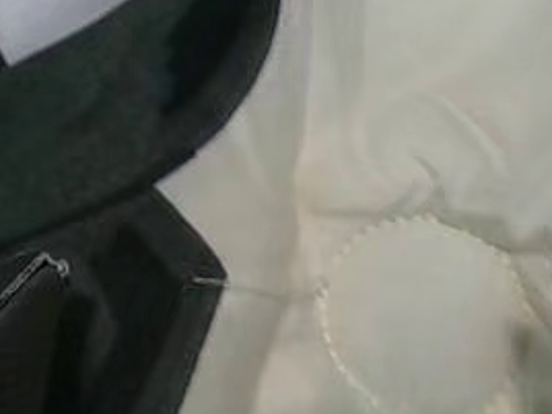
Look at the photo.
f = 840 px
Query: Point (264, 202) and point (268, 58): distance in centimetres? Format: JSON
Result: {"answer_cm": 3.0}
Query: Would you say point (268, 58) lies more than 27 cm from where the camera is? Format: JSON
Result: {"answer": false}
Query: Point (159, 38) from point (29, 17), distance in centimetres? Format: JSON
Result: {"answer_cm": 2.5}
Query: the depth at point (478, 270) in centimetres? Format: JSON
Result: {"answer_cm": 13.5}
